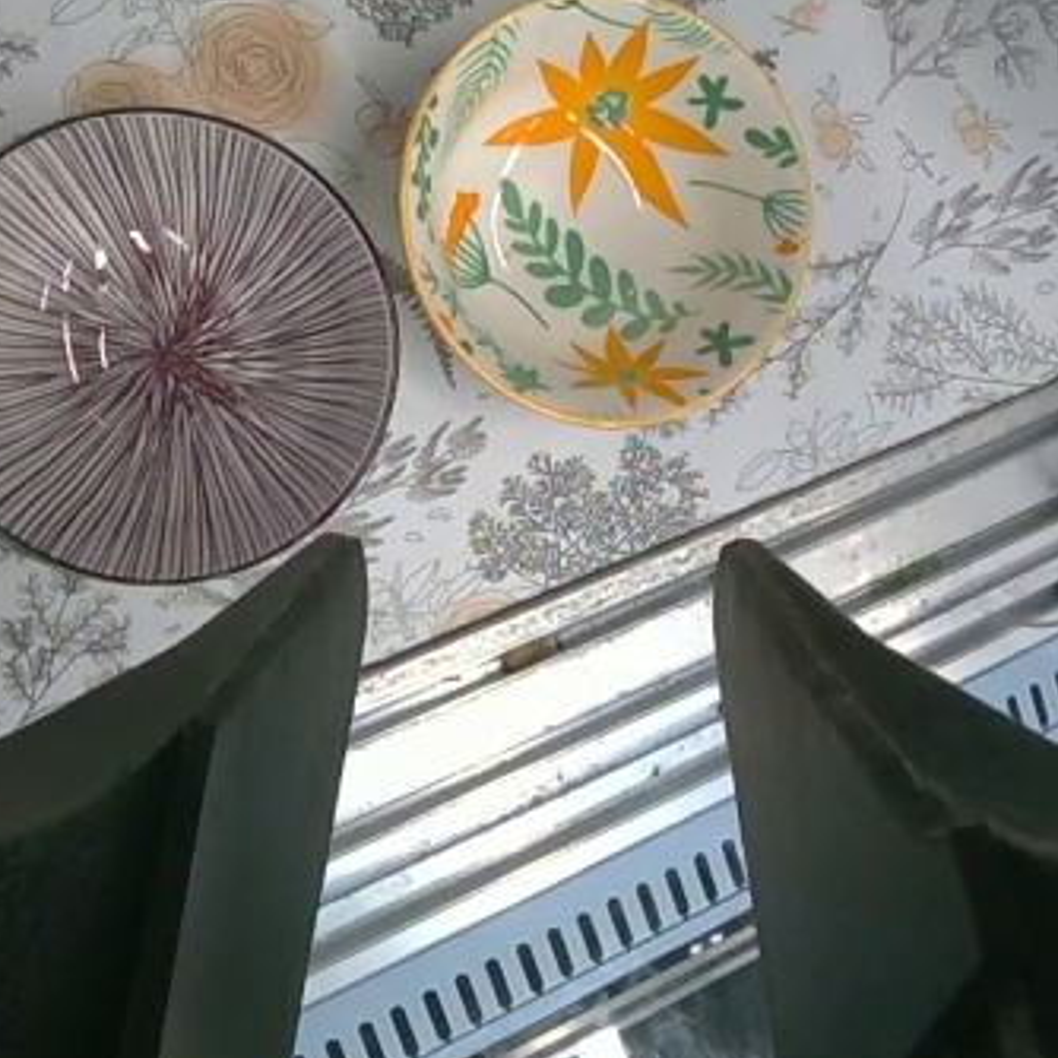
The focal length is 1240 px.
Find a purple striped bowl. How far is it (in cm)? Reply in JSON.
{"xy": [147, 346], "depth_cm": 33.3}
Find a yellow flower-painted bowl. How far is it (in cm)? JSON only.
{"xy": [609, 207], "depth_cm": 39.0}
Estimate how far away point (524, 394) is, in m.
0.337
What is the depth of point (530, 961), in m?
0.397
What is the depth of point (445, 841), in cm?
38.8
